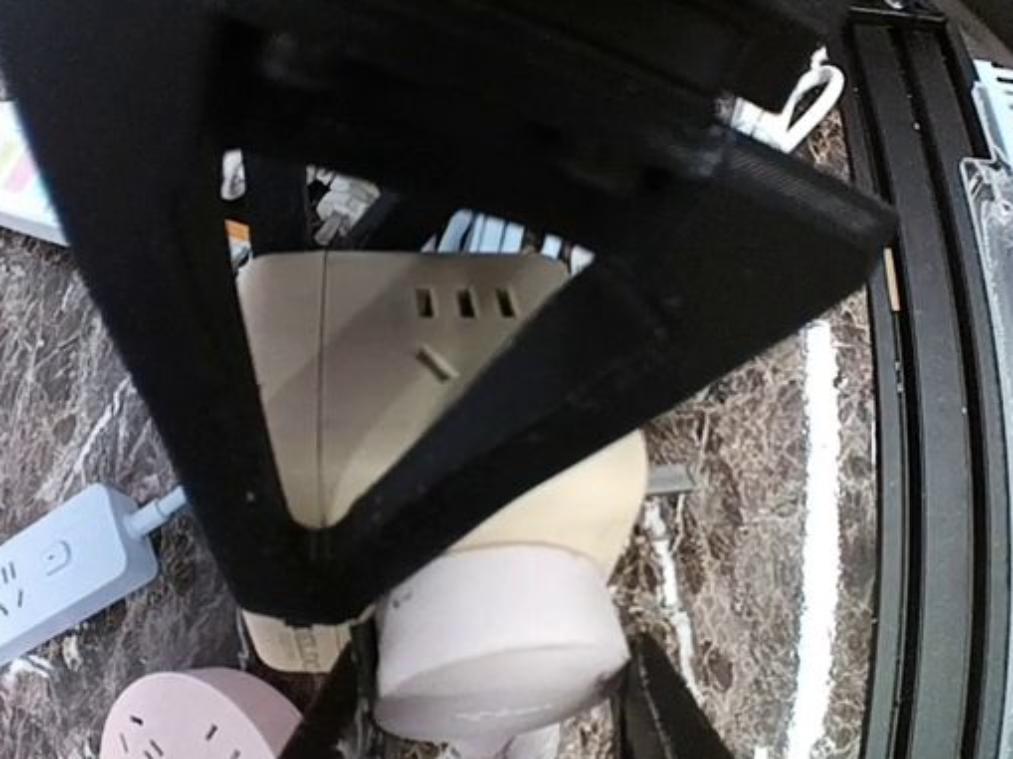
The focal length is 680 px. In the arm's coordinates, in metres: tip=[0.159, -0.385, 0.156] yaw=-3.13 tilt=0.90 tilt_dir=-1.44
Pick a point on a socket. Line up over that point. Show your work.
Socket: pixel (76, 562)
Where the gripper would land: (511, 669)
Offset right in the image ≈ -0.201 m
Offset up in the image ≈ 0.020 m
Image right, in the arm's axes = (cos(yaw), sin(yaw)) = (cos(-3.13), sin(-3.13)) = (-1.000, -0.012)
Image up, in the arm's axes = (-sin(yaw), cos(yaw)) = (0.012, -1.000)
Move = offset right × image right + offset up × image up = -0.201 × (-1.000, -0.012) + 0.020 × (0.012, -1.000) = (0.201, -0.018) m
New position = tip + move = (0.159, -0.385) + (0.201, -0.018) = (0.360, -0.403) m
Length of the move = √(0.201² + (-0.018)²) = 0.202 m
Lined up already (within 0.02 m)? 0.202 ≥ 0.02, so no
